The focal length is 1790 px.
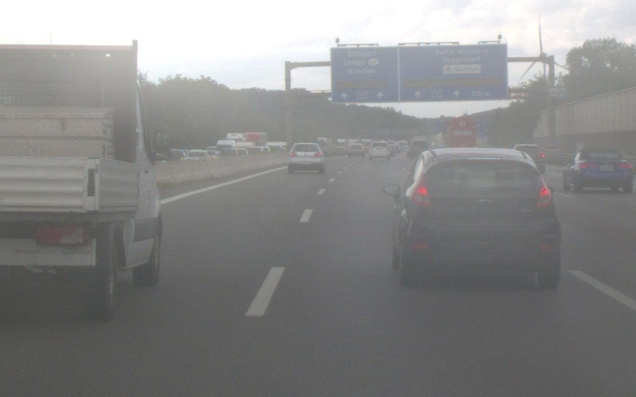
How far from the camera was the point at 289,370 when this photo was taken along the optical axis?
12088 mm

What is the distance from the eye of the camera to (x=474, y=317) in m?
16.0

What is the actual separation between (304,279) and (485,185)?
11.9 feet

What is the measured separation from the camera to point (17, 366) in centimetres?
1206

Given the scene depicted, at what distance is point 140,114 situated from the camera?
16335mm

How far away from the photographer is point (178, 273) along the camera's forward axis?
67.0 feet

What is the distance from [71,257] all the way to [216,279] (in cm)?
750

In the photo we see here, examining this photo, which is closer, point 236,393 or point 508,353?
point 236,393

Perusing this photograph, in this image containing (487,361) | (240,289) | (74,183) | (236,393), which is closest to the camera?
(236,393)

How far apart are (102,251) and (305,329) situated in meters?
1.98

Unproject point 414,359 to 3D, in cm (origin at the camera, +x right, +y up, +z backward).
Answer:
(68, -113, -1265)

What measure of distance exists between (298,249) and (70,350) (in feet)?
40.9

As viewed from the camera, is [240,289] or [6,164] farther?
[240,289]

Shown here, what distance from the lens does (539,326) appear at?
49.4ft

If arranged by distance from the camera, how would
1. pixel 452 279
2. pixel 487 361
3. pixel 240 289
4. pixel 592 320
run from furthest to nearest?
pixel 240 289 → pixel 452 279 → pixel 592 320 → pixel 487 361

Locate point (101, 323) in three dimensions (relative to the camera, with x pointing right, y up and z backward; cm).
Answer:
(-162, -93, -1339)

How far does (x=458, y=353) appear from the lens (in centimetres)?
1297

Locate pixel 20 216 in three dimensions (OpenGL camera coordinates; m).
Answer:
(-1.96, -0.12, -11.79)

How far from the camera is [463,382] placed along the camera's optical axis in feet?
38.2

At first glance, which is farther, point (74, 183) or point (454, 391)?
point (74, 183)

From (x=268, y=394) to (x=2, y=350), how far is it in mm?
2755

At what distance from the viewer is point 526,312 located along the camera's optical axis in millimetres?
16429

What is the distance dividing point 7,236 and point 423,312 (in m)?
5.34
